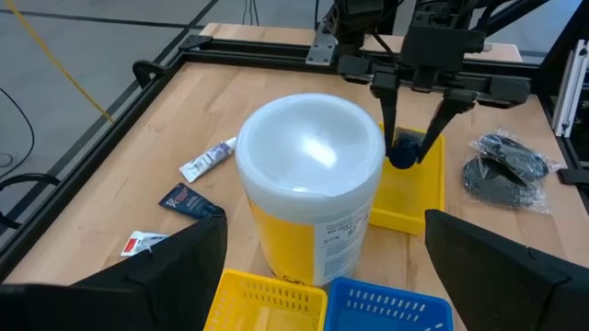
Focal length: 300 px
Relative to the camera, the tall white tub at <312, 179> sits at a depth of 18.7cm.
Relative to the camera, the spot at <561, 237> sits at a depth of 37.4cm.
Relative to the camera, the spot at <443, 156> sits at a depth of 39.9cm.
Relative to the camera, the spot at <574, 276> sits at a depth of 6.1cm.
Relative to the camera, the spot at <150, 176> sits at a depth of 46.6cm.
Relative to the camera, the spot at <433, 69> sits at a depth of 28.5cm.
